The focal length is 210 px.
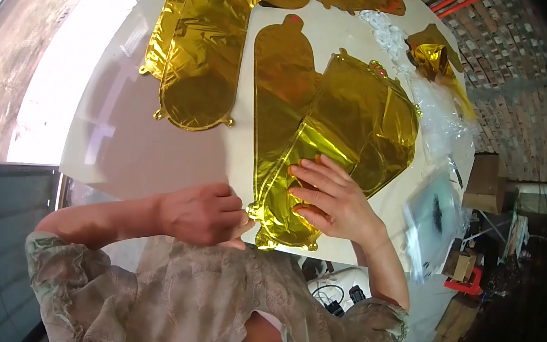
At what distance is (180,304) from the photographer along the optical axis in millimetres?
189

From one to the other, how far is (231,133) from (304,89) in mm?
144

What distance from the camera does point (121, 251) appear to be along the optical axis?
36.59 inches

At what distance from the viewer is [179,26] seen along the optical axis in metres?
0.28

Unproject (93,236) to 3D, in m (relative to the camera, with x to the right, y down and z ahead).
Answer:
(-0.231, 0.081, 0.192)

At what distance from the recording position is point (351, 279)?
0.77 meters

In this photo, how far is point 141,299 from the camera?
6.86 inches

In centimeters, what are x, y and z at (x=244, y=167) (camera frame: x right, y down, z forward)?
(-4.3, -0.5, 31.4)

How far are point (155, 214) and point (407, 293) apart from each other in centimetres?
46.2

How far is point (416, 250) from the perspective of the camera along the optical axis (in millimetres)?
395

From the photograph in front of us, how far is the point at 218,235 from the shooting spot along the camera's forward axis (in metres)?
0.25

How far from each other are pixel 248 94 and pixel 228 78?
1.59 inches

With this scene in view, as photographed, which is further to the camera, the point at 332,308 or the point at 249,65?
the point at 332,308

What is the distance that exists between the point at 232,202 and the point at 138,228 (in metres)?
0.13

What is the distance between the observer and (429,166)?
16.91 inches

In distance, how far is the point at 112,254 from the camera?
0.95m

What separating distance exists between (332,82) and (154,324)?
439 millimetres

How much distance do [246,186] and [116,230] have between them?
0.20 m

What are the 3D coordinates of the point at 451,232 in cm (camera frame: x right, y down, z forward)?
(53.3, 16.9, 44.8)
